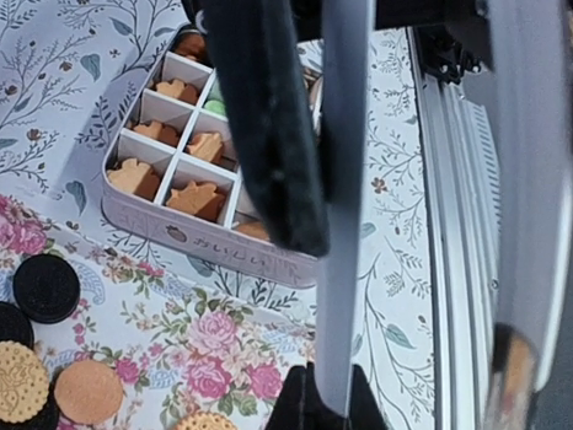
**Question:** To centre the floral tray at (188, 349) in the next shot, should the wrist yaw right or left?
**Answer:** left

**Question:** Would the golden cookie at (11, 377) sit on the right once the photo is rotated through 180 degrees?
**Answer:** yes

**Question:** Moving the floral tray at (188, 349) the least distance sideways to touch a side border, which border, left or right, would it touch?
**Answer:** left

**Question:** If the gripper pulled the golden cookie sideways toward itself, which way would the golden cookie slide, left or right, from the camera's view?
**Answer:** right

